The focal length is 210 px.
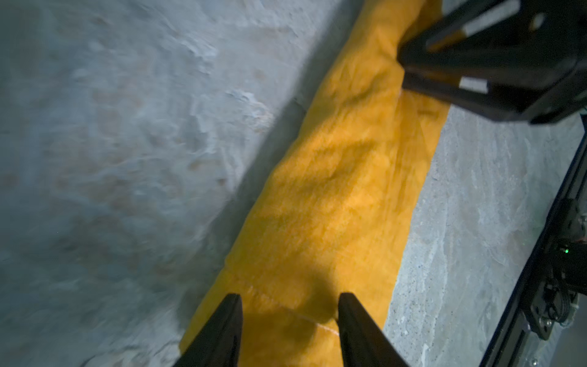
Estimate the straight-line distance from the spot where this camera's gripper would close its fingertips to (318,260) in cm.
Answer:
2.5

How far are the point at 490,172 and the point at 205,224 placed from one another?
0.310 metres

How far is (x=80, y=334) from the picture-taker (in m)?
0.106

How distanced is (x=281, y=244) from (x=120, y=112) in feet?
0.370

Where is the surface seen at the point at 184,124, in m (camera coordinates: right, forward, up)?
(-0.064, 0.125, 0.035)

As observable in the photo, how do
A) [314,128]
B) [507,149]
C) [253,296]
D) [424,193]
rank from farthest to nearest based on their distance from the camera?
[507,149], [424,193], [314,128], [253,296]

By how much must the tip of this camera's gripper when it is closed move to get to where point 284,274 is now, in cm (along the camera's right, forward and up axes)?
(-0.3, 1.1, 0.7)

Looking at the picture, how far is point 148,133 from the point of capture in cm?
11.8

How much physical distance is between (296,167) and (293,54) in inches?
3.32

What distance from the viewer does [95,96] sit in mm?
111

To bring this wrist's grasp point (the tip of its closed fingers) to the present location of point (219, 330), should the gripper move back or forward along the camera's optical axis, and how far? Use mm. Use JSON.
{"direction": "back", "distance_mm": 24}

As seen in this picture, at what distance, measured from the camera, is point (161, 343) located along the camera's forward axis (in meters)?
0.118

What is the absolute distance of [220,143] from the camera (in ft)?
0.431

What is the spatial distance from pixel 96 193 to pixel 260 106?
0.104m

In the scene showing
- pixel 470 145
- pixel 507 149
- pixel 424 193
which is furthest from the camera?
pixel 507 149

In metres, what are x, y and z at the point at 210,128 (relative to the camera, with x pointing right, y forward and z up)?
(-0.051, 0.130, 0.034)

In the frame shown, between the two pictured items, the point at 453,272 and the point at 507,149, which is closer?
the point at 453,272

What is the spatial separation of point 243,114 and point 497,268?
328 millimetres

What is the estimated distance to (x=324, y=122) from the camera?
12.6cm

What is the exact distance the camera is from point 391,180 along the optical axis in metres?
0.143

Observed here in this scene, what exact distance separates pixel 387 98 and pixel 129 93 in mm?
161

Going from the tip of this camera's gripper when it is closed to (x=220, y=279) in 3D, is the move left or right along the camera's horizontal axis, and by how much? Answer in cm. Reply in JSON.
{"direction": "left", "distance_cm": 3.7}

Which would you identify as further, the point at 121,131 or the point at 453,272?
the point at 453,272

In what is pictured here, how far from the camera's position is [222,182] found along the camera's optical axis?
131 millimetres

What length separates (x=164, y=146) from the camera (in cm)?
12.1

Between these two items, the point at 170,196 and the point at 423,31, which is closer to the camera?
the point at 170,196

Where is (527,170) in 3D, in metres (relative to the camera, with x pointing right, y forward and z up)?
(0.319, 0.275, 0.019)
